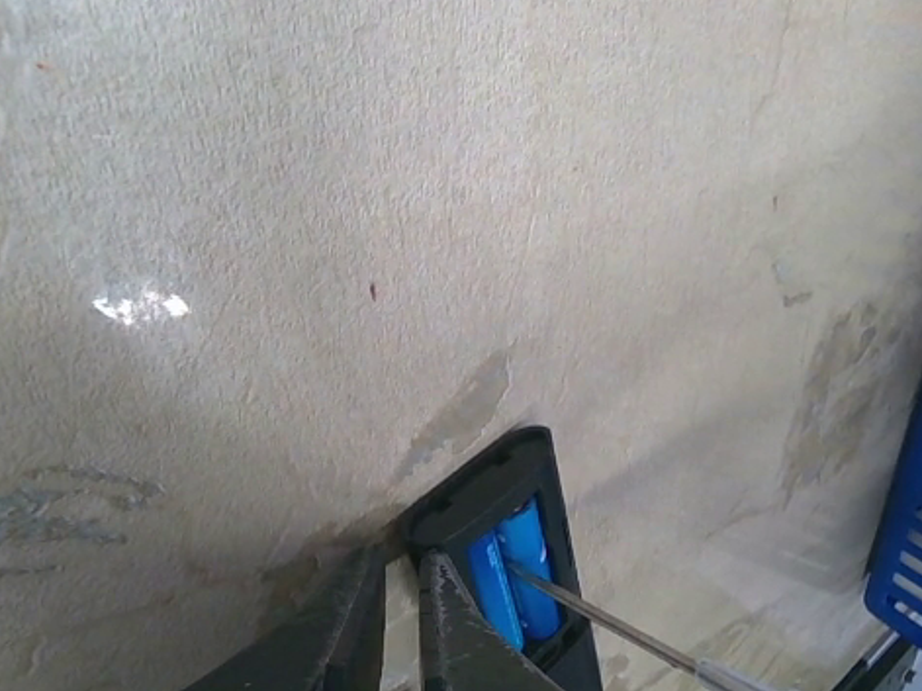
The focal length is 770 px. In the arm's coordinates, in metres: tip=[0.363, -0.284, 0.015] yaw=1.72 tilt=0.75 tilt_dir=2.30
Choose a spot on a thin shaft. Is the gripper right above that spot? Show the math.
Thin shaft: at (570, 599)
Going straight down, the gripper lands at: (399, 564)
Gap right in the image ≈ 0.043 m
Gap up in the image ≈ -0.025 m
Image right, in the arm's axes = (cos(yaw), sin(yaw)) = (cos(1.72), sin(1.72)) = (-0.149, 0.989)
Image up, in the arm's axes = (-sin(yaw), cos(yaw)) = (-0.989, -0.149)
Move = gap right * image right + gap up * image up = 0.043 * (-0.149, 0.989) + (-0.025) * (-0.989, -0.149) = (0.018, 0.046) m
New position = tip + move = (0.363, -0.284) + (0.018, 0.046) = (0.381, -0.238) m
Length of the move = sqrt(0.018^2 + 0.046^2) = 0.049 m
Lined up (within 0.02 m)? 0.049 >= 0.02, so no
